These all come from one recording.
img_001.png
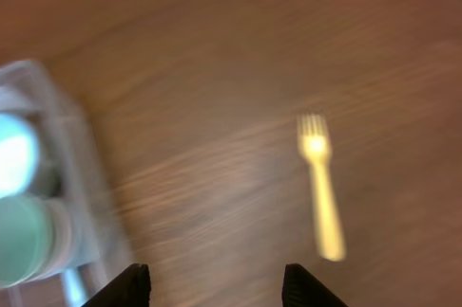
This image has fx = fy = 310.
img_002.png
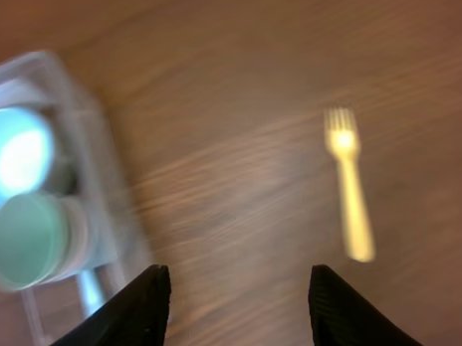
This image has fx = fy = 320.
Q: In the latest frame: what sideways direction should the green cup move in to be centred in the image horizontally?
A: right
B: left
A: A
